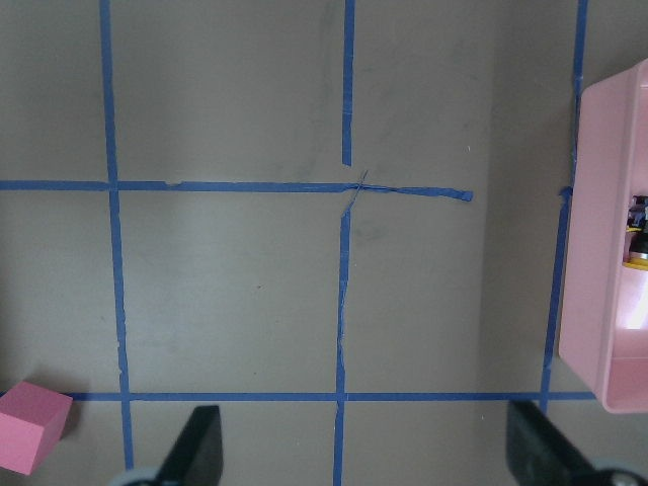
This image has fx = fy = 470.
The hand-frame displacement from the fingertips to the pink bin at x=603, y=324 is 0.247 metres to the right, 0.049 metres down and 0.276 metres forward.
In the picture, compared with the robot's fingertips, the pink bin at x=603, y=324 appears higher.
